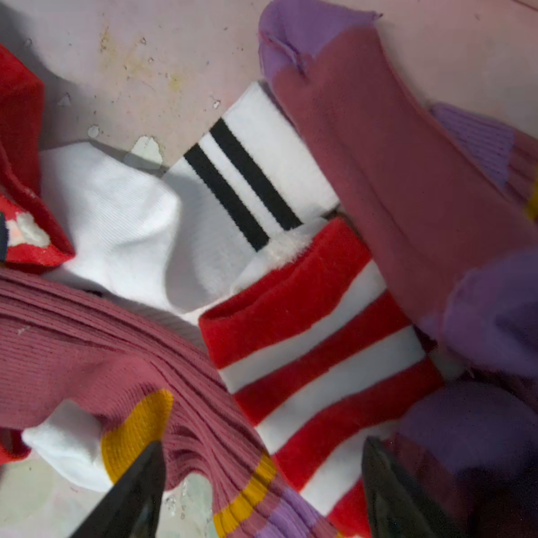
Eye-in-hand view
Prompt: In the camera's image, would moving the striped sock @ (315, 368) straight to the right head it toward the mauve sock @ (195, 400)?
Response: no

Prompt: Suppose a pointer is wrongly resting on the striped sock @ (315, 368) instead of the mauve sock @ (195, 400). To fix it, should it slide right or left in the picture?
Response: left

